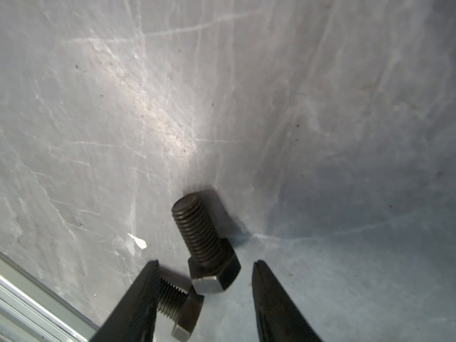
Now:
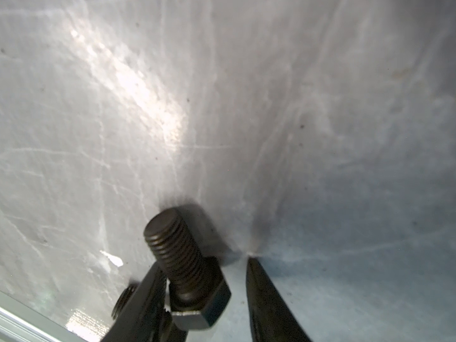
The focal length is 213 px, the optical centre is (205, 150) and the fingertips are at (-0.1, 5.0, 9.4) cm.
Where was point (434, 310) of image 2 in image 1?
[416, 290]
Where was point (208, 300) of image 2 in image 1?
[222, 267]
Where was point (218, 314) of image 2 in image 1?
[230, 281]
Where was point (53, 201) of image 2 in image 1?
[94, 187]
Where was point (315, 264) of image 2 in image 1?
[312, 245]
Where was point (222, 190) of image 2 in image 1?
[235, 178]
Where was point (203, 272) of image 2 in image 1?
[218, 245]
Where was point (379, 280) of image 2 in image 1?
[366, 259]
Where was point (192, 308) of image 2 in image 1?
[209, 273]
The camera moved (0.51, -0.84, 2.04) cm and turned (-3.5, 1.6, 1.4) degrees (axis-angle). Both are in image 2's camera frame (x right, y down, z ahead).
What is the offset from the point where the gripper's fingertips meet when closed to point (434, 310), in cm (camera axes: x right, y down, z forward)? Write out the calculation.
Match in image 1: (416, 290)
Lens distortion: small
With the camera's turn undone = (416, 290) rotated by (3.5, -1.6, -1.4) degrees = (400, 264)
Shift in y = 264 - 310 = -46 px
Pixels from centre = 264 - 150 = 114 px
Depth = (focal length * move down - pixels from centre * move ahead) / shift = (213 * (-0.84) - 114 * 2.04) / (-46) = (-178.92 - 232.56) / (-46) = -411.48 / (-46) = 8.9 cm
Right of the camera ≈ 9.5 cm
Down from the camera ≈ 6.3 cm
From the fingertips = (right, down, depth) - fingertips = (9.5, 6.3, 8.9) - (-0.1, 5.0, 9.4) = (9.6, 1.3, -0.5) cm
Between the fingers? no
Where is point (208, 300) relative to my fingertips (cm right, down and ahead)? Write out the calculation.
Match in image 1: (222, 267)
Lens distortion: small
With the camera's turn undone = (222, 267) rotated by (3.5, -1.6, -1.4) degrees = (218, 250)
Shift in y = 250 - 300 = -50 px
Pixels from centre = 250 - 150 = 100 px
Depth = (focal length * move down - pixels from centre * move ahead) / shift = (213 * (-0.84) - 100 * 2.04) / (-50) = (-178.92 - 204) / (-50) = -382.92 / (-50) = 7.7 cm
Right of the camera ≈ 0.1 cm
Down from the camera ≈ 5.1 cm
From the fingertips = (right, down, depth) - fingertips = (0.1, 5.1, 7.7) - (-0.1, 5.0, 9.4) = (0.2, 0.1, -1.7) cm
Between the fingers? yes
